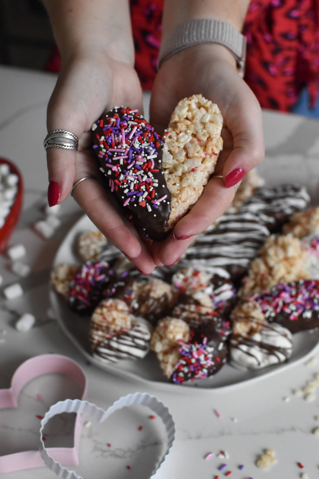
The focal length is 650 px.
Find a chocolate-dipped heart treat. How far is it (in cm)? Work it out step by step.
Location: (159, 161)
Edge pixels: (120, 204), (211, 102)
Size in pixels = √((211 - 120)² + (204 - 102)²) = 137 px
True size ≈ 9.3 cm
Depth = focal length · true size / size in pixels = 650 · 9.3 / 137 = 44.1 cm
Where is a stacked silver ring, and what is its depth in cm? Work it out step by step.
Location: (61, 140)
Edge pixels: (44, 139), (78, 141)
Size in pixels = √((78 - 44)² + (141 - 139)²) = 34 px
True size ≈ 2.2 cm
Depth = focal length · true size / size in pixels = 650 · 2.2 / 34 = 42.1 cm
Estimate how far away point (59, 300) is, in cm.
54.8
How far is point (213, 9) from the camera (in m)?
0.515
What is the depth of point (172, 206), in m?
0.439
